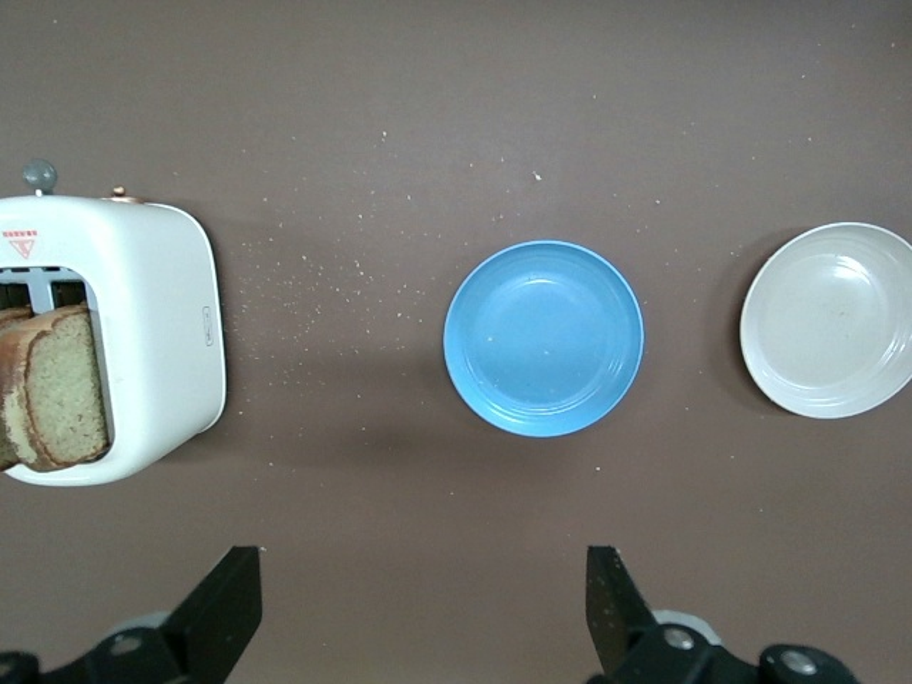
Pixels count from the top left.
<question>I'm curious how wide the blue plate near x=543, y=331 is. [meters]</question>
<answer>0.198 m</answer>
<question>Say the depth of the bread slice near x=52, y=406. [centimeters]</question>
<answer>36.4 cm</answer>
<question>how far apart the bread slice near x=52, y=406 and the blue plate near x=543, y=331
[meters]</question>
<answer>0.412 m</answer>
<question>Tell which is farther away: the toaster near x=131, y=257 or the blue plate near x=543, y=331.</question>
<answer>The blue plate</answer>
